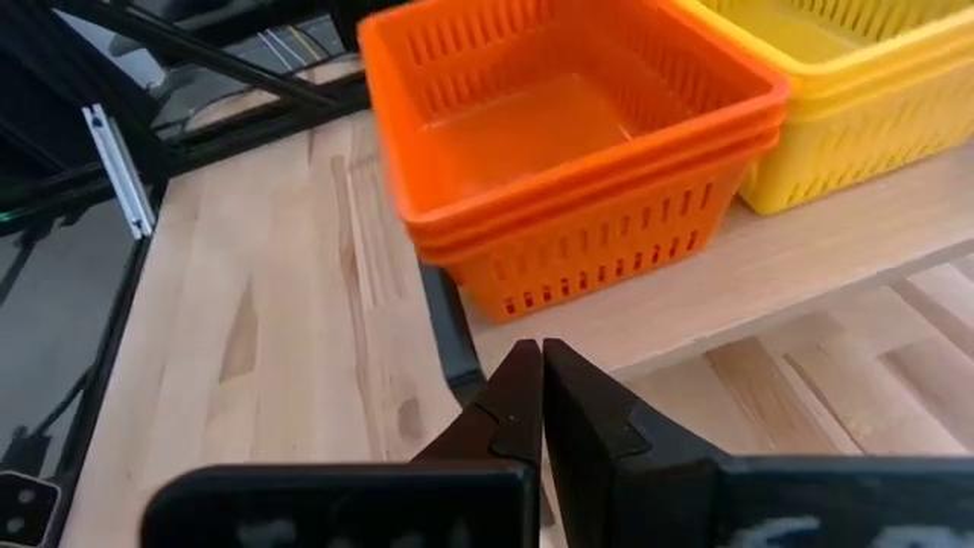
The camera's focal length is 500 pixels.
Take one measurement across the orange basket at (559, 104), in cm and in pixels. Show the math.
True size ≈ 11.1 cm
Edges: (388, 175), (787, 91)
Size in the image = √((787 − 388)² + (175 − 91)²) = 408 px
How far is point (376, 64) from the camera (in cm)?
19.9
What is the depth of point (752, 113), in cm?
13.0
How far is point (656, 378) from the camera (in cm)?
32.3
